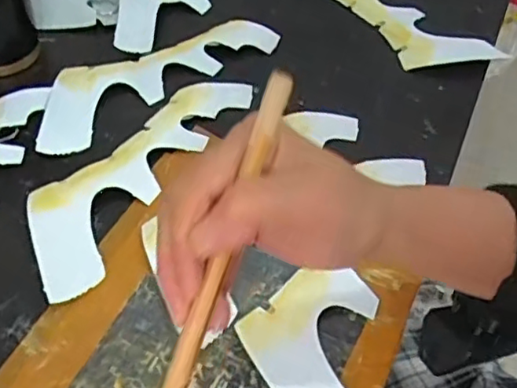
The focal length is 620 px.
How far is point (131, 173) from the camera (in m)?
0.462
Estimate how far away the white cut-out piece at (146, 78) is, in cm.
53.6
